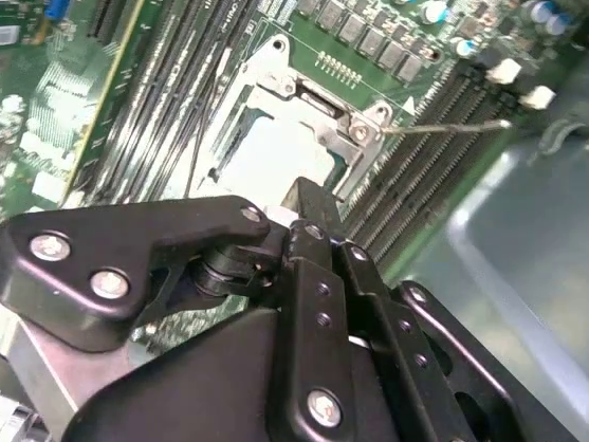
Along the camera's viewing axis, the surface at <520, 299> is 165 millimetres out.
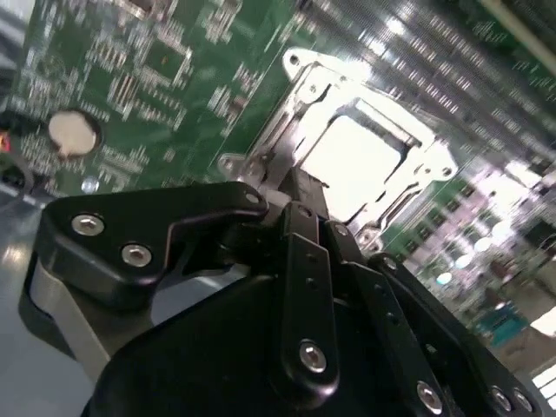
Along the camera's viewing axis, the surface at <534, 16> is 137 millimetres out.
